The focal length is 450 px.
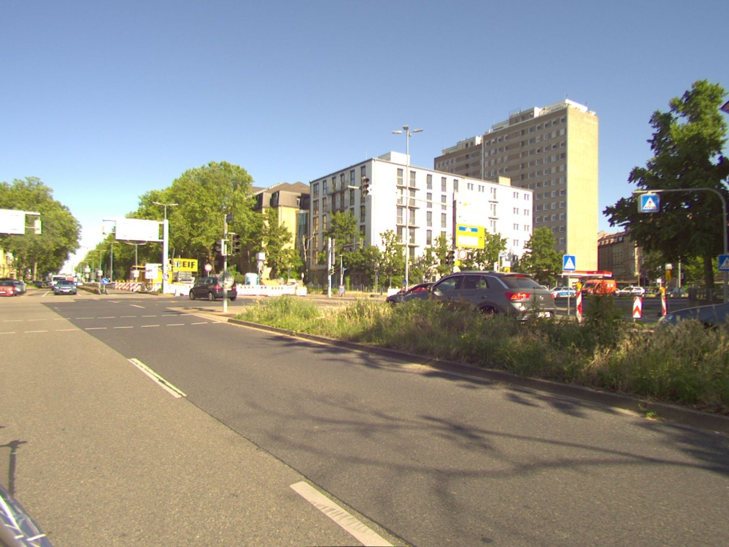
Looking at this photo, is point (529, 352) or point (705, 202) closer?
point (529, 352)

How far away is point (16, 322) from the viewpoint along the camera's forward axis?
52.1 ft

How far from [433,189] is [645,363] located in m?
66.3

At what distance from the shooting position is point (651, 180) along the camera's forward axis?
34080 millimetres

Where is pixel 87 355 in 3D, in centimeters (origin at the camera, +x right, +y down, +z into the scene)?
(-542, 155, 884)

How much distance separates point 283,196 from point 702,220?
199 feet

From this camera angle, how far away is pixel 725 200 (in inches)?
1303

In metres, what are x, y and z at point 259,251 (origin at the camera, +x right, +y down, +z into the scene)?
(-15.38, -3.06, 66.22)

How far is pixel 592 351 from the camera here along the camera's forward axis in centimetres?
608

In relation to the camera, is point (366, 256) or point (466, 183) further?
point (466, 183)

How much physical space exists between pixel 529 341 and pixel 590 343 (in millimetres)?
944

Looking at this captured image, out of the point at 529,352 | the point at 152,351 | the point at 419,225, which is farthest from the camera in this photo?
the point at 419,225

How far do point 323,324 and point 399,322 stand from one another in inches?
97.1

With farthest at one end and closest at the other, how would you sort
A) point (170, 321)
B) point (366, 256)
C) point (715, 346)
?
point (366, 256), point (170, 321), point (715, 346)

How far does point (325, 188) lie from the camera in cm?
7618

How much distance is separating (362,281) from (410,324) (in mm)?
57222

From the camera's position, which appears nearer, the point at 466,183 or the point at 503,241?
the point at 466,183

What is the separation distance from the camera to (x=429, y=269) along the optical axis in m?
64.2

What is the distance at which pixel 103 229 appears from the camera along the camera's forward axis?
40.8 meters

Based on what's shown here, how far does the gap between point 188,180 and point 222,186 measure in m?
5.48

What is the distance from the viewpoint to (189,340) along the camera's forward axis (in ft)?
35.9

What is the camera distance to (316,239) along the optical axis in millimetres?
70341

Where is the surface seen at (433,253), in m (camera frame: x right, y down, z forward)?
(9.48, -2.68, 63.20)
